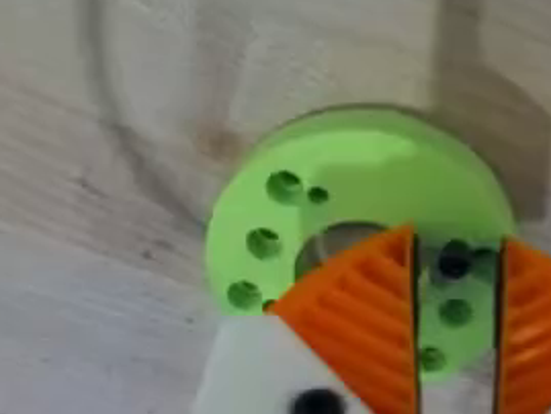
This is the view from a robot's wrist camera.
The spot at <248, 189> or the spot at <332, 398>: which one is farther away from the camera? the spot at <248, 189>
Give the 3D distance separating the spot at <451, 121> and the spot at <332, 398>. 9.3 centimeters
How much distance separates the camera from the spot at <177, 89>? 21.5 centimeters
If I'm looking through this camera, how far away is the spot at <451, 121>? 20.2 centimeters
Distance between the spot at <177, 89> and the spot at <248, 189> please 3.6 centimeters
